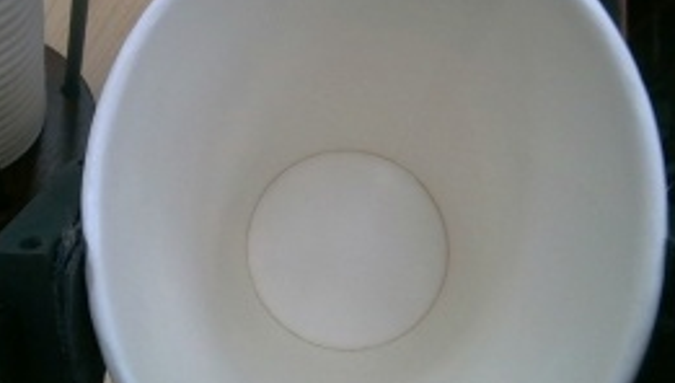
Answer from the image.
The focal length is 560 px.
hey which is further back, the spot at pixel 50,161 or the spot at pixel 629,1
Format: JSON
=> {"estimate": "spot at pixel 50,161"}
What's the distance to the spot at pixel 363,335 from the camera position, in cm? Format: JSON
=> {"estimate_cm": 11.1}
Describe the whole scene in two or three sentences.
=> The camera looks straight down into an empty white cup that fills most of the view. Dark parts are visible on both sides of it. Part of another white object and a light brown surface show at the upper left.
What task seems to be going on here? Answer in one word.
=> Grasping
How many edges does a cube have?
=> 12 edges
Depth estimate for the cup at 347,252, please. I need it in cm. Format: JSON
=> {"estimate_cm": 11.7}
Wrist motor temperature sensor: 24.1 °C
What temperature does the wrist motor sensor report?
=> 24.1 °C
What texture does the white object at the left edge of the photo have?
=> Fine, slanted ridges
